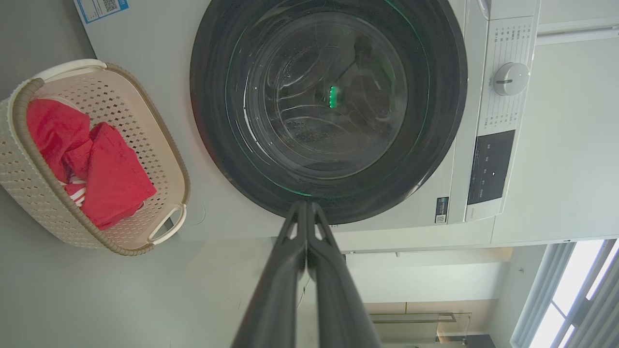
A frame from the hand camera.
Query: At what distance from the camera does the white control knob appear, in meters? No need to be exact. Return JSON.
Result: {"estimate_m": 0.41}
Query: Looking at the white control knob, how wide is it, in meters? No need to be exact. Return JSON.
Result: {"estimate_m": 0.06}
